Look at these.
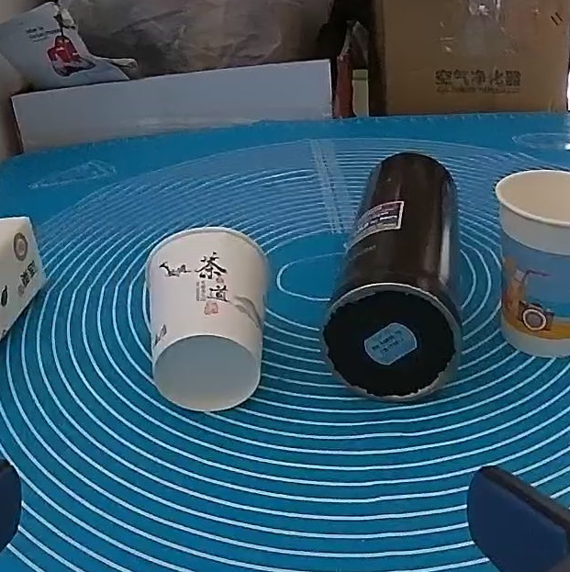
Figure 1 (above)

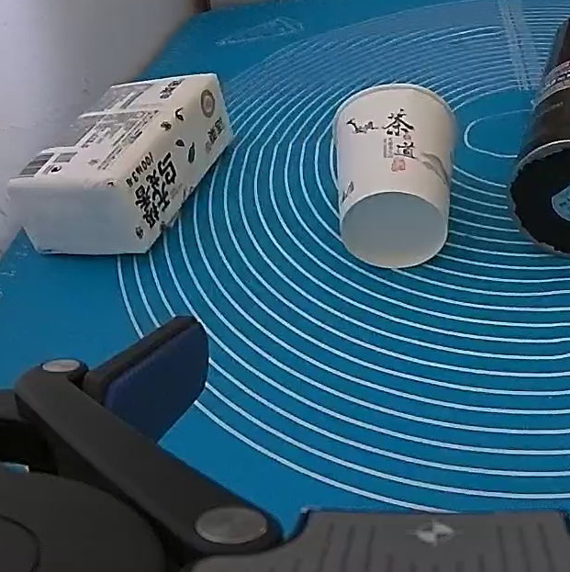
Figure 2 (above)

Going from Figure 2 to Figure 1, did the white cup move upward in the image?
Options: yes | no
no
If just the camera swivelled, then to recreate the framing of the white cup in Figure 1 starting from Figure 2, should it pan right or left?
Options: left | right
right
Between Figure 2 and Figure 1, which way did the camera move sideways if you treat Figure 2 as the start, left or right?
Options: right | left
right
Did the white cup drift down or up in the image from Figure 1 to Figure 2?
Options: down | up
up
